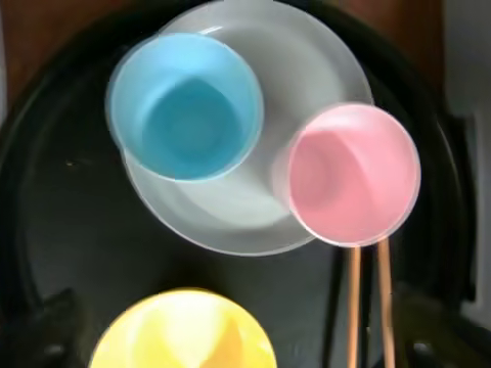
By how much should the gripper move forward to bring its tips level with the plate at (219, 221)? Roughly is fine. 0.15 metres
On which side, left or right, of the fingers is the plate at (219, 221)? Left
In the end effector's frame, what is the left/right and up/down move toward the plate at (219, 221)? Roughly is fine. 0.02 metres left; 0.06 metres down
